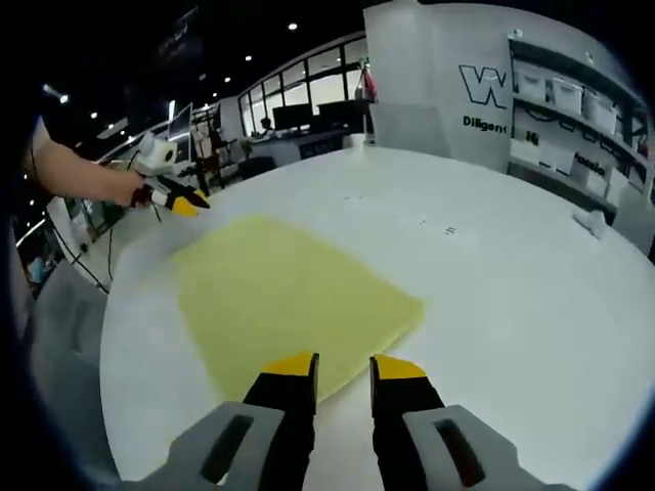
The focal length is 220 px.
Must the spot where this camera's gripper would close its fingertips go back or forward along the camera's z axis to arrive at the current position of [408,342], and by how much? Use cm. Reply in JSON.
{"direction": "forward", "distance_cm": 5.1}

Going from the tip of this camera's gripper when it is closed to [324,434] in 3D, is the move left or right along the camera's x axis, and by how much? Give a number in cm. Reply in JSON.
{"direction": "left", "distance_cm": 2.2}

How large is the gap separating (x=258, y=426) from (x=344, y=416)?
0.367 feet

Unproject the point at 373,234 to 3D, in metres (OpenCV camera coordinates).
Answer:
(0.051, -0.032, 0.326)

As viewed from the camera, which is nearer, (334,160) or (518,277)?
(518,277)

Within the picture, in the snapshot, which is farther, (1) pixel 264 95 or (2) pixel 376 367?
(1) pixel 264 95

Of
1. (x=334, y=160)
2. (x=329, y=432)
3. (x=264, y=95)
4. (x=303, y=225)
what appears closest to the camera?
(x=329, y=432)

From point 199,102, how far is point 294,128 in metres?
4.485

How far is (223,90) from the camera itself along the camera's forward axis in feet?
13.555

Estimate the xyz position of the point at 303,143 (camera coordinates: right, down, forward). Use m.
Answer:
(-0.380, -1.174, 2.033)

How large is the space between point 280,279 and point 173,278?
0.686 ft

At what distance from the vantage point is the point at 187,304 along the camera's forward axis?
0.772 feet

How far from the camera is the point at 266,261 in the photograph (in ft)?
0.953

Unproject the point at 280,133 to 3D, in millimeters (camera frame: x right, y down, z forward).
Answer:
(-757, -1575, 2397)

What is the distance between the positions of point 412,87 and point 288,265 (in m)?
2.625

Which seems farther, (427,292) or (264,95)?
(264,95)

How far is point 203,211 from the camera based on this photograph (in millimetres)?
522

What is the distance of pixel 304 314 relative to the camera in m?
0.212

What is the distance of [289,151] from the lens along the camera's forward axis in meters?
2.135

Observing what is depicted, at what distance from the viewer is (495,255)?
0.843 ft

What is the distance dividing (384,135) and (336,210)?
0.818 m

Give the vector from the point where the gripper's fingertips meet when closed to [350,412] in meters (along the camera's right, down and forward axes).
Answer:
(-0.003, 0.064, 0.006)

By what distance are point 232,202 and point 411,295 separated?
1.710 feet

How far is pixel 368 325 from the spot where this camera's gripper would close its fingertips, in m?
0.070

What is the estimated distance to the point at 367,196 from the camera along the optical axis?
445mm

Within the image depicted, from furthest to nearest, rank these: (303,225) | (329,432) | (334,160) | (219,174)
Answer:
(219,174) → (334,160) → (303,225) → (329,432)

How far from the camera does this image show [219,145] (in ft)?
7.987
